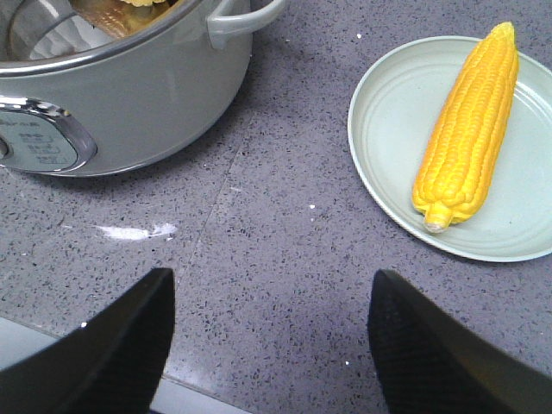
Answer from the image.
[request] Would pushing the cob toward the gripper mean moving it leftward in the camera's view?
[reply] yes
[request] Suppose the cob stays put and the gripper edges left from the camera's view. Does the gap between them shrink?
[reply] no
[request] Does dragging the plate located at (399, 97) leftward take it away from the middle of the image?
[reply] no
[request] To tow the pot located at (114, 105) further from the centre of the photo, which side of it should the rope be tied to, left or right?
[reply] left
